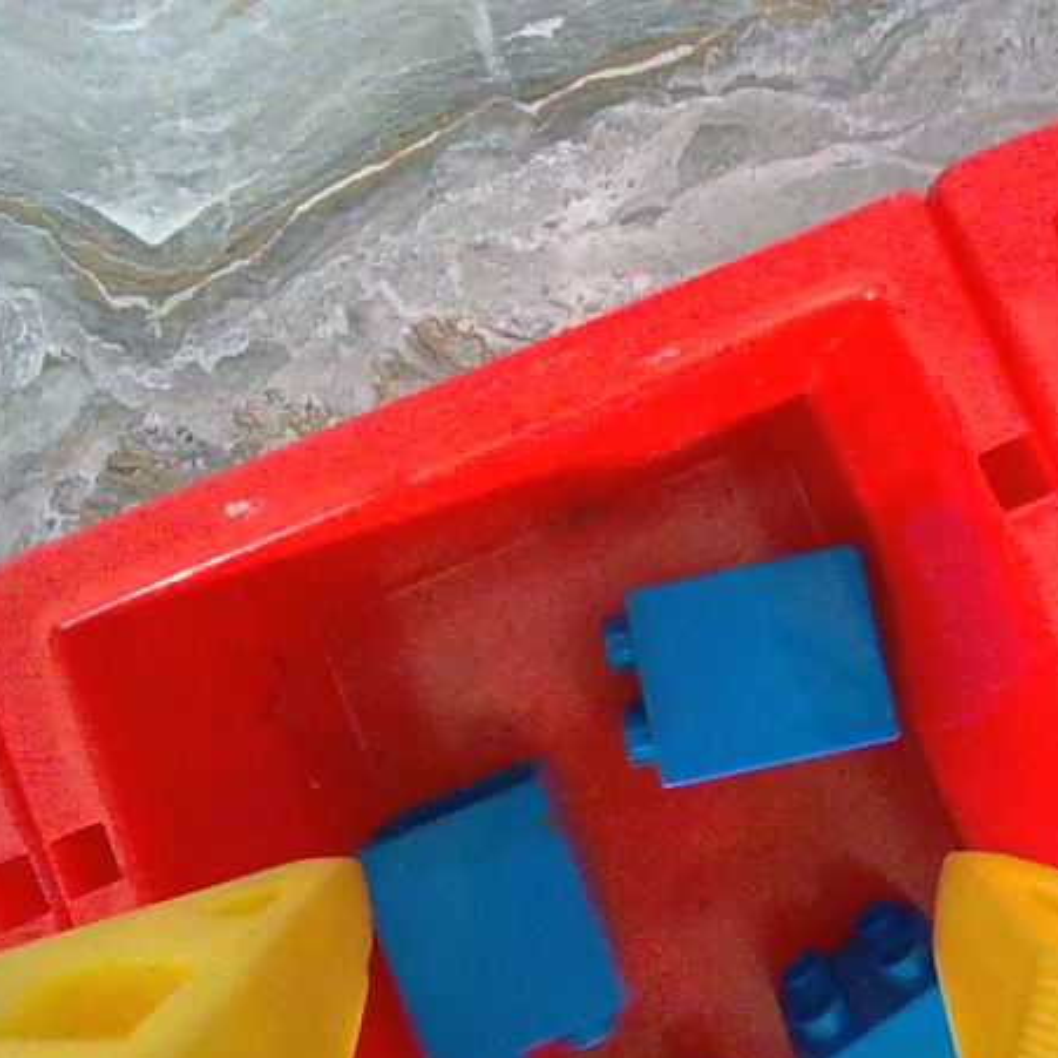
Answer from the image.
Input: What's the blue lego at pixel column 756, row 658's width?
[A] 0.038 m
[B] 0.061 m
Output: [A]
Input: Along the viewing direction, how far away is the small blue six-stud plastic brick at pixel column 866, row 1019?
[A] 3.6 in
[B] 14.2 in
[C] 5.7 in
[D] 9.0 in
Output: [C]
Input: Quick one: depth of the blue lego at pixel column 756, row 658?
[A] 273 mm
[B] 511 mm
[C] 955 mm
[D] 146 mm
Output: [D]
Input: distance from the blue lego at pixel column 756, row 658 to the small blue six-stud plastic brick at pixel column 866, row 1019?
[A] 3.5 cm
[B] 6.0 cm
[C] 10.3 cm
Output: [B]
